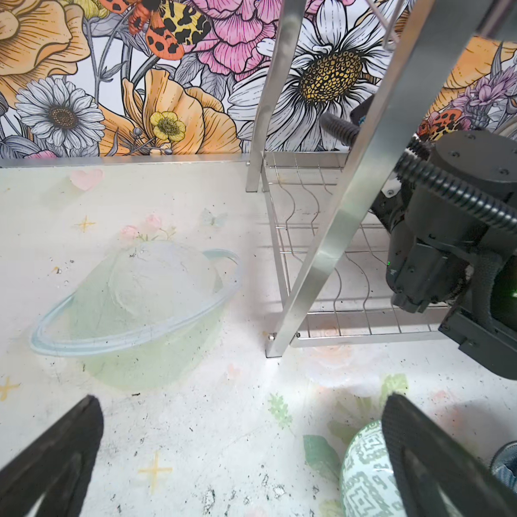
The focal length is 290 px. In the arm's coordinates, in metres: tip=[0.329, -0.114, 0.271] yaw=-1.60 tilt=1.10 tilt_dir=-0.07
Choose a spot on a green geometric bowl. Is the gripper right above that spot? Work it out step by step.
Green geometric bowl: at (365, 474)
Going straight down, the gripper lands at: (222, 458)
Error right in the image: about 0.145 m
Error up in the image: about -0.014 m
Image right, in the arm's axes = (cos(yaw), sin(yaw)) = (cos(-1.60), sin(-1.60)) = (-0.029, -1.000)
Image up, in the arm's axes = (-sin(yaw), cos(yaw)) = (1.000, -0.029)
Move = error right * image right + error up * image up = 0.145 * (-0.029, -1.000) + (-0.014) * (1.000, -0.029) = (-0.018, -0.145) m
Goal = tip + move = (0.329, -0.114) + (-0.018, -0.145) = (0.311, -0.259) m
Distance to move = sqrt((-0.018)^2 + (-0.145)^2) = 0.146 m
Lined up (within 0.02 m)? 0.146 >= 0.02, so no
